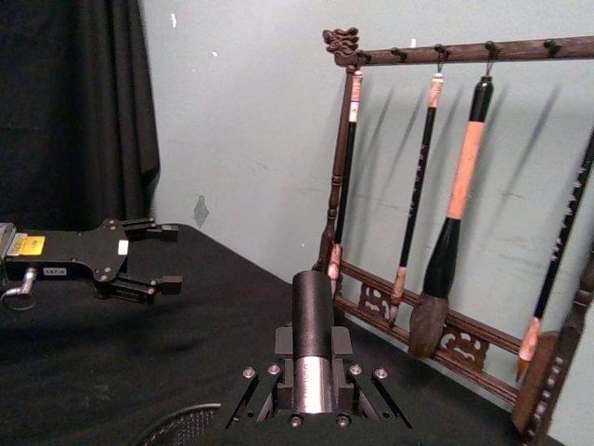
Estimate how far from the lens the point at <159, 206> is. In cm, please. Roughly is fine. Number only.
99
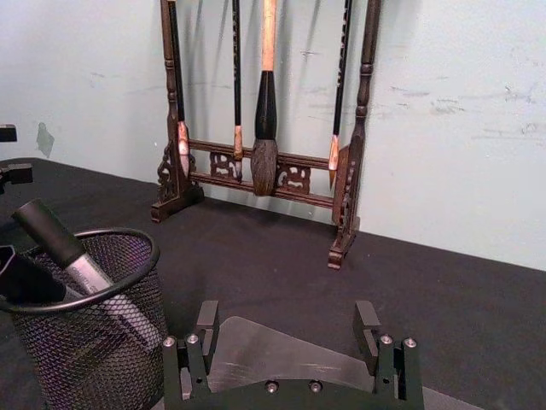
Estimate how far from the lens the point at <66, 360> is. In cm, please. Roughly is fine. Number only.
18
